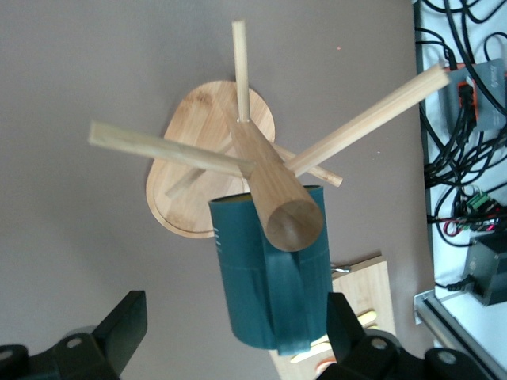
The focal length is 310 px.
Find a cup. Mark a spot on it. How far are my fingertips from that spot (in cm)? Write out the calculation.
Where the fingertips would meet: pixel (236, 309), depth ≈ 16.4 cm
Cup: pixel (277, 289), depth ≈ 16.2 cm
Ahead = object depth − fingertip depth = 16.2 − 16.4 = -0.2 cm
Right of the fingertips ≈ 2.2 cm
Down from the fingertips ≈ -1.2 cm
Total distance = √(ahead² + right² + down²) = √((-0.2)² + 2.2² + (-1.2)²) = 2.5 cm
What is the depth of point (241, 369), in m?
0.578
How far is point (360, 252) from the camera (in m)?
0.509
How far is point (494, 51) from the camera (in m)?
0.407
